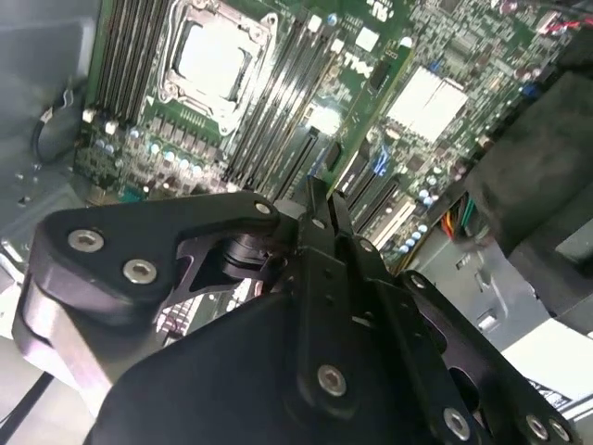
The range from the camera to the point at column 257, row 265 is 11.4 centimeters.
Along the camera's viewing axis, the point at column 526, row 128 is 24.3 centimeters out.
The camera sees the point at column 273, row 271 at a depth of 11.5 centimeters.
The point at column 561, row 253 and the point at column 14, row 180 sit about 36.9 centimeters from each other.
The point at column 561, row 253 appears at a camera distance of 19.0 centimeters.
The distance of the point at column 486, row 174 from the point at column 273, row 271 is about 21.0 centimeters.
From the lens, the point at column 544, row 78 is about 26.1 centimeters away.
